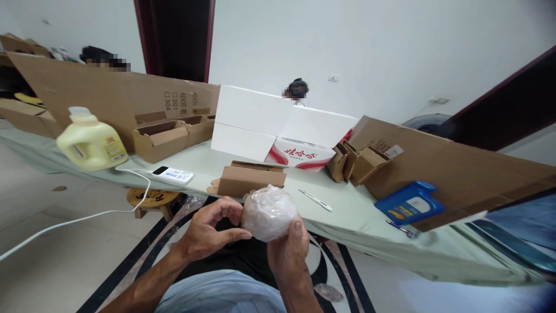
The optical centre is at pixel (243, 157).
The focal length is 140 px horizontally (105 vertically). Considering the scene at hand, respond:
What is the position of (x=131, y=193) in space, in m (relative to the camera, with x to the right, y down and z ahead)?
(-0.596, 0.252, 0.731)

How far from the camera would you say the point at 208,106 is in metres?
0.954

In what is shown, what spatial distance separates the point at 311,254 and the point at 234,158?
35.71 inches

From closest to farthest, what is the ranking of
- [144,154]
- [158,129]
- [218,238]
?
[218,238] < [144,154] < [158,129]

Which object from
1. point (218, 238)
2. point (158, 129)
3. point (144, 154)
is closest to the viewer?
point (218, 238)

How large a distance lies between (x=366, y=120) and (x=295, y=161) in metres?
0.737

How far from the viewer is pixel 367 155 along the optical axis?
0.730 meters

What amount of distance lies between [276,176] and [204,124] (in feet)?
1.925

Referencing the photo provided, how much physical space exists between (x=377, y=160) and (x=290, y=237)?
2.452 feet

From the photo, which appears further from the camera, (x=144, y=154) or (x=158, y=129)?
(x=158, y=129)

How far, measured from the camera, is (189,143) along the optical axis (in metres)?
0.786

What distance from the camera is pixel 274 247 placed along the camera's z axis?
0.258 metres

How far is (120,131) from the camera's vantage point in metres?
0.597

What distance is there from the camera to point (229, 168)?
16.76 inches

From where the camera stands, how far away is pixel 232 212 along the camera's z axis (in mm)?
260

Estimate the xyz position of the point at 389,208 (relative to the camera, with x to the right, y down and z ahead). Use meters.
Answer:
(0.656, 0.301, 0.615)

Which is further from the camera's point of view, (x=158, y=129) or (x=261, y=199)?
(x=158, y=129)

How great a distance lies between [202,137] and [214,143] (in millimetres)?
132

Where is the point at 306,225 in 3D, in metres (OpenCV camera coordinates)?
(0.295, 0.418, 0.635)

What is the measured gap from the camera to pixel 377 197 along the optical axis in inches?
27.07

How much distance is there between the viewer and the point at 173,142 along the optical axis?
0.636 m

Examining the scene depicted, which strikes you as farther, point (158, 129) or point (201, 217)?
point (158, 129)

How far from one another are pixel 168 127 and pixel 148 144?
8.44 inches
